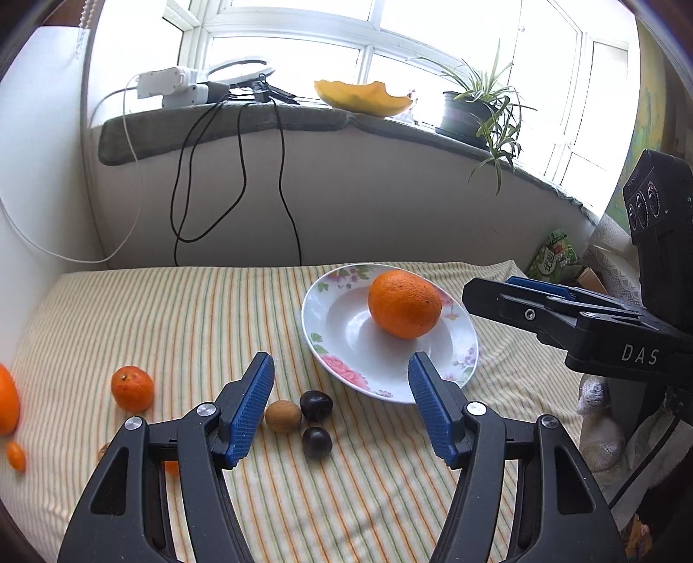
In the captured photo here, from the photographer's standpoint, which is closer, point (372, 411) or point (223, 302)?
point (372, 411)

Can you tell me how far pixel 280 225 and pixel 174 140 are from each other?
240mm

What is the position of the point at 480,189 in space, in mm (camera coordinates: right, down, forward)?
(308, -220, 505)

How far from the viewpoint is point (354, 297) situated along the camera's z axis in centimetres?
29.0

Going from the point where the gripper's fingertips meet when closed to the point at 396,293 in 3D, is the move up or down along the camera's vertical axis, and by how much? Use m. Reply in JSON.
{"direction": "up", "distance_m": 0.030}

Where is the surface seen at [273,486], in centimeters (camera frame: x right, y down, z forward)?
(-4.7, 13.6, 14.2)

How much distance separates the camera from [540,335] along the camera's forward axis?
0.093 meters

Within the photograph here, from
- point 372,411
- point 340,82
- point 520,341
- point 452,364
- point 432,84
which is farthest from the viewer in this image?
point 432,84

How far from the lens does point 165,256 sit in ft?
1.331

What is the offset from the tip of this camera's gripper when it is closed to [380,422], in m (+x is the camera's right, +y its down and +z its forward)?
(0.032, 0.075, 0.068)

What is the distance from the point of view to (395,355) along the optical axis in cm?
25.0

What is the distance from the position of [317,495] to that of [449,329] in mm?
209

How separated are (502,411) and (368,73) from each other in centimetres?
126.1

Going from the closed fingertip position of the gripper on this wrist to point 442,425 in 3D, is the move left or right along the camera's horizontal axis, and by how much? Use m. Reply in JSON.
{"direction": "right", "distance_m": 0.032}

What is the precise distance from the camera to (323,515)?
13.1cm

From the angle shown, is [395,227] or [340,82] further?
[395,227]

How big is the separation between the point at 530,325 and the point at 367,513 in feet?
0.519

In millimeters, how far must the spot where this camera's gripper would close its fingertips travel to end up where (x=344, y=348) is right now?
112

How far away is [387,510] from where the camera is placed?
13.7cm

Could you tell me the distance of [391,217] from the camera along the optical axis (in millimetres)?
499

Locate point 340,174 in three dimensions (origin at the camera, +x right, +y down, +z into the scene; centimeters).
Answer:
(-0.2, -19.1, 41.7)

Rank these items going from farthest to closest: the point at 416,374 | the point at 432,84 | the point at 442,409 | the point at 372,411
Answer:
1. the point at 432,84
2. the point at 372,411
3. the point at 416,374
4. the point at 442,409

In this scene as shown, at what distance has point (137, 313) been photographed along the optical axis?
0.226 meters

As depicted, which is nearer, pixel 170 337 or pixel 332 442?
pixel 332 442

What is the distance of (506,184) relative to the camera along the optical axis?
1.673 ft

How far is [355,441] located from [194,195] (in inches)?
15.68

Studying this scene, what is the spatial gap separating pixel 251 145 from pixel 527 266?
871 millimetres
